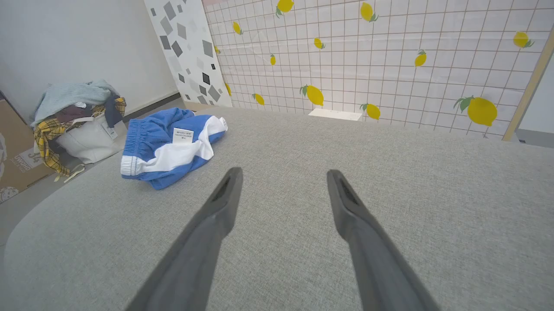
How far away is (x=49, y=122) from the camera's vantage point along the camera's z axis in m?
1.053

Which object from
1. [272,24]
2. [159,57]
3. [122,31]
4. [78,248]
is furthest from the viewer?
[159,57]

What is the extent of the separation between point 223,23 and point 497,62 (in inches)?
41.30

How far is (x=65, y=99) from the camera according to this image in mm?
1088

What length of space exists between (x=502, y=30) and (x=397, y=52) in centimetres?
25.7

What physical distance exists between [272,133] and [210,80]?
3.525ft

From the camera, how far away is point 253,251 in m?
0.202

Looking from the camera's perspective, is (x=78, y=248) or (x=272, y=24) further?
(x=272, y=24)

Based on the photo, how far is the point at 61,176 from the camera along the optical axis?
1.218 m

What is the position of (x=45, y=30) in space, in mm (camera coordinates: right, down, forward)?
(-1398, -757, 1204)

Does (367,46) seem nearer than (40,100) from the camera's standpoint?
Yes

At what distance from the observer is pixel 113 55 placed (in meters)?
1.520

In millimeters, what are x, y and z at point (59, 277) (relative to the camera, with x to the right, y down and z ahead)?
(-244, 139, 226)

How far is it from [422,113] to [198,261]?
2.916ft

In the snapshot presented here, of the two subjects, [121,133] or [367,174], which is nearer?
[367,174]

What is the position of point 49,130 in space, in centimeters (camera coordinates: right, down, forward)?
(-117.3, -12.5, 105.7)

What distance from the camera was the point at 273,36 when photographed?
0.914 m

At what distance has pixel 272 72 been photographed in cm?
101.6

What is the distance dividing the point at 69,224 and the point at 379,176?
1.389 feet

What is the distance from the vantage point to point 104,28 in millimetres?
1426

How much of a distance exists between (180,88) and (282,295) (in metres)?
1.673

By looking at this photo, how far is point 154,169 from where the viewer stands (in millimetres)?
287

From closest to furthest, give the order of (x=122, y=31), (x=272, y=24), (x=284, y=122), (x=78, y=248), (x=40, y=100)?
(x=78, y=248)
(x=284, y=122)
(x=272, y=24)
(x=40, y=100)
(x=122, y=31)
